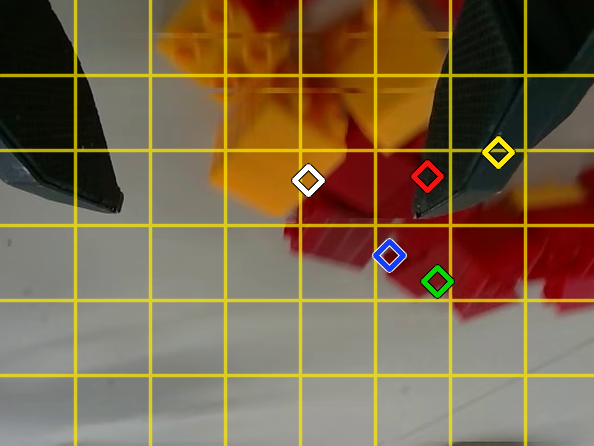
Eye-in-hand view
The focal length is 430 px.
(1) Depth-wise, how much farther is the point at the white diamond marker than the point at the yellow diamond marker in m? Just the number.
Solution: 0.084
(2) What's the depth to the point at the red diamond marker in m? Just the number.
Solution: 0.092
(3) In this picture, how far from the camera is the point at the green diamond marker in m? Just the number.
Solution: 0.219
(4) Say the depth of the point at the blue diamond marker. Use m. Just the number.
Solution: 0.228
